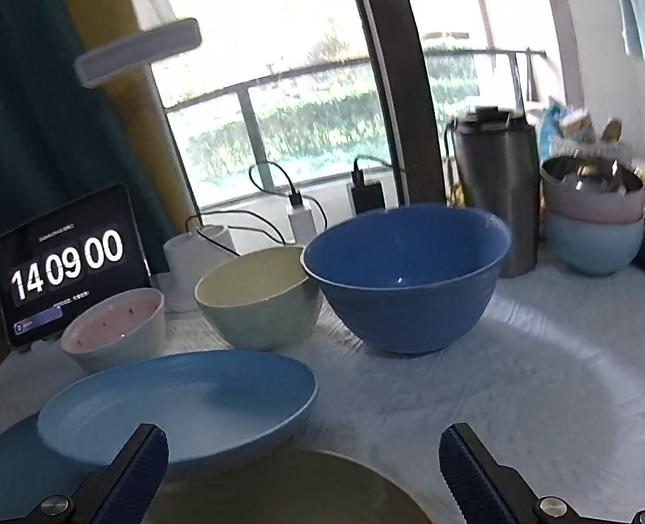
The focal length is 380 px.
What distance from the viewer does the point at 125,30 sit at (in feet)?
1.280

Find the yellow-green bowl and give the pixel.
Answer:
(256,302)

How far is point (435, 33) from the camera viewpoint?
70.60 inches

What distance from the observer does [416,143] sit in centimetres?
57.9

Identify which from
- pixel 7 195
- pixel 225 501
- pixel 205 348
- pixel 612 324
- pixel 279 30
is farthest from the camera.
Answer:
pixel 279 30

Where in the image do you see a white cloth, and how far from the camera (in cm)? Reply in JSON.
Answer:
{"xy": [620, 399], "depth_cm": 19.0}

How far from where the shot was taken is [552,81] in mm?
1772

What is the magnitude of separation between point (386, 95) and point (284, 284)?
1.265ft

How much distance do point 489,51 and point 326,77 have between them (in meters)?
0.955

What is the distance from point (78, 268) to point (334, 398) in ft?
1.343

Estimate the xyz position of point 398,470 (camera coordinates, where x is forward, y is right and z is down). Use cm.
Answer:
(19.8, 4.6, 11.9)

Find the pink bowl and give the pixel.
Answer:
(115, 330)

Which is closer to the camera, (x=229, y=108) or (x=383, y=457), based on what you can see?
(x=383, y=457)

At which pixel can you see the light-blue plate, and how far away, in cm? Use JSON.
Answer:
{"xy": [184, 405], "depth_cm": 26.4}

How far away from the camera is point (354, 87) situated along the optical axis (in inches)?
70.32

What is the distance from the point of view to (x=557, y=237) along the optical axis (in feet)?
1.099

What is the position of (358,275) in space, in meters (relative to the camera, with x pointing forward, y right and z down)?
(0.356, 0.033, 0.012)

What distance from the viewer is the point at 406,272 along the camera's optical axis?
0.367 m

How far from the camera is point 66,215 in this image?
466 mm

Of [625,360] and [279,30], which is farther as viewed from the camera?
[279,30]

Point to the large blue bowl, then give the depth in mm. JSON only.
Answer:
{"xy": [408, 274], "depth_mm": 367}

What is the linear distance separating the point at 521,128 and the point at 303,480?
33.4 cm

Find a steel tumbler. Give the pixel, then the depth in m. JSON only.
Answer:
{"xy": [496, 181], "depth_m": 0.331}
